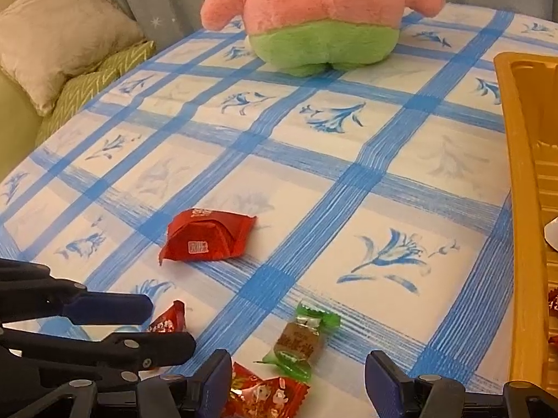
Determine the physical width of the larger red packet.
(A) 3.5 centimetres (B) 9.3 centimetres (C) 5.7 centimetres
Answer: (A) 3.5 centimetres
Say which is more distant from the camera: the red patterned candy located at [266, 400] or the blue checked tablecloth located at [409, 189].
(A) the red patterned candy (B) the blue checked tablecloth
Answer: (B) the blue checked tablecloth
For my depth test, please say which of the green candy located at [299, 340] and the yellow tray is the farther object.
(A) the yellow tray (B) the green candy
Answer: (B) the green candy
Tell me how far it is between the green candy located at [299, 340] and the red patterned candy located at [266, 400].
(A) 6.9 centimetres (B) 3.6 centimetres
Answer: (B) 3.6 centimetres
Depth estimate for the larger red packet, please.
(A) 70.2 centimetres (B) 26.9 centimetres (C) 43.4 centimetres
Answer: (B) 26.9 centimetres
